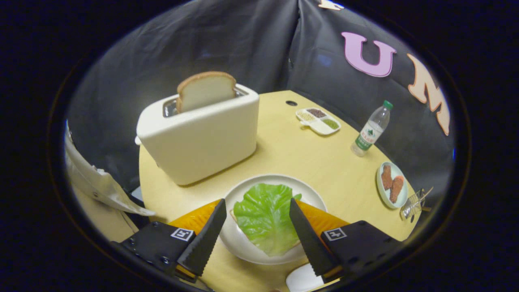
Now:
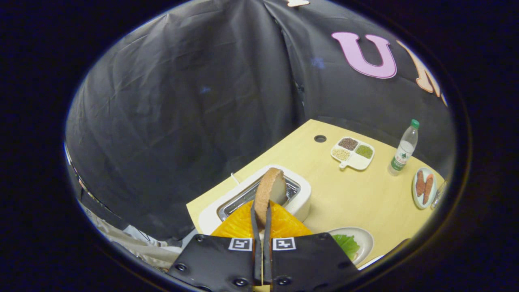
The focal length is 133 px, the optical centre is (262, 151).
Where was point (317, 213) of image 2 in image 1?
[265, 155]
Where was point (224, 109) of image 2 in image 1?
[214, 61]
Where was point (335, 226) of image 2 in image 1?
[283, 173]
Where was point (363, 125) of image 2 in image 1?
[338, 108]
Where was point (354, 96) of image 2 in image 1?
[338, 81]
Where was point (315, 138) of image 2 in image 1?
[287, 101]
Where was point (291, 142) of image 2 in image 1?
[262, 99]
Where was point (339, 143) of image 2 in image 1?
[308, 110]
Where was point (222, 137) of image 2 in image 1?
hidden
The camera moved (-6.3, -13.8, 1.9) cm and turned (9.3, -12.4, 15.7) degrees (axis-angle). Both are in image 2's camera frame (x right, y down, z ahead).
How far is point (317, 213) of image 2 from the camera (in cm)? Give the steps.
Match in image 1: (265, 155)
Lens distortion: too large to triangulate
Depth by eye ≈ 30.2 cm
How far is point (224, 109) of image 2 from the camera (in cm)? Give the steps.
Match in image 1: (214, 61)
Lens distortion: too large to triangulate
Depth by eye ≈ 63.9 cm
